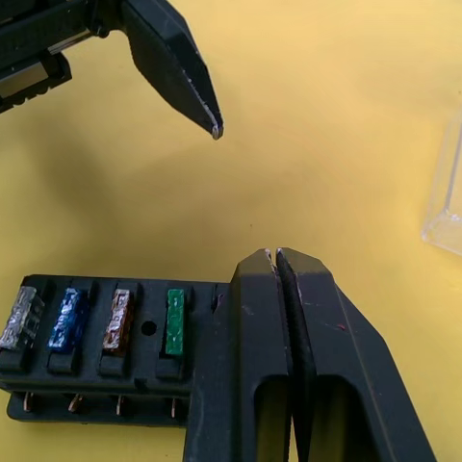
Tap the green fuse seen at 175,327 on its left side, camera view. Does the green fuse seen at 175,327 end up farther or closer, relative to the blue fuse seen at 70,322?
Farther
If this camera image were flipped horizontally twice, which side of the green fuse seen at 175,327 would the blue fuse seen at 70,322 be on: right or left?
Left
